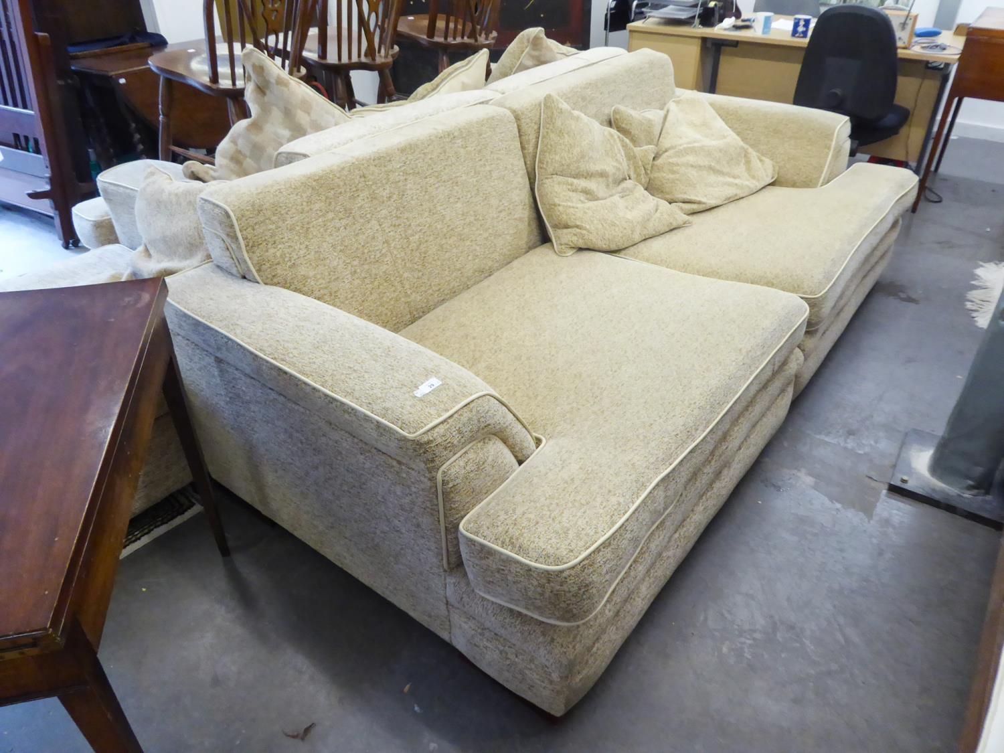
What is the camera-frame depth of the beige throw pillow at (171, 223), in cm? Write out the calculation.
Edges: (152, 167), (152, 278)
Physical span across the view ≈ 23.4 cm
Apparent span = 278 - 167 = 111 px
Focal length ≈ 720 px
Depth = focal length · physical span / apparent span = 720 · 23.4 / 111 = 151.8 cm
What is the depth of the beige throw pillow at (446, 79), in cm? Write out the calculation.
Edges: (407, 101), (489, 59)
Physical span across the view ≈ 26.1 cm
Apparent span = √((489 - 407)² + (101 - 59)²) = 92 px
Depth = focal length · physical span / apparent span = 720 · 26.1 / 92 = 204.3 cm
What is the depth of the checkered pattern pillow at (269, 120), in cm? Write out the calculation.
Edges: (274, 60), (190, 179)
Physical span across the view ≈ 32.6 cm
Apparent span = √((274 - 190)² + (179 - 60)²) = 146 px
Depth = focal length · physical span / apparent span = 720 · 32.6 / 146 = 160.8 cm
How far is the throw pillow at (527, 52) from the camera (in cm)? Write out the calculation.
Edges: (487, 82), (578, 51)
Physical span across the view ≈ 30.9 cm
Apparent span = √((578 - 487)² + (82 - 51)²) = 96 px
Depth = focal length · physical span / apparent span = 720 · 30.9 / 96 = 231.8 cm
